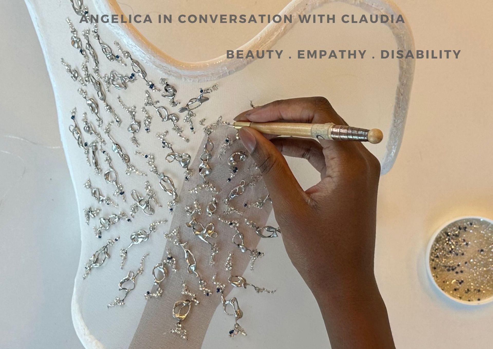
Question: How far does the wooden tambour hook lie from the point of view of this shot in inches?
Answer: 12.1

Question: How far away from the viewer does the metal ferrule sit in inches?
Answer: 11.4

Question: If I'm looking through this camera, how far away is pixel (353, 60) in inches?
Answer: 15.1

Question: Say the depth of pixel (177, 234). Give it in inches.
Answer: 14.0

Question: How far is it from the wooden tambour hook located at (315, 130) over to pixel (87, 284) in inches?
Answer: 10.2

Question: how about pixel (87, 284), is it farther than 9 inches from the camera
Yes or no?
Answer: yes

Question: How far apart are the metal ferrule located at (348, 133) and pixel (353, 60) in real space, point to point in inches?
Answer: 4.9

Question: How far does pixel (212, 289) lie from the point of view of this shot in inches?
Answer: 14.6

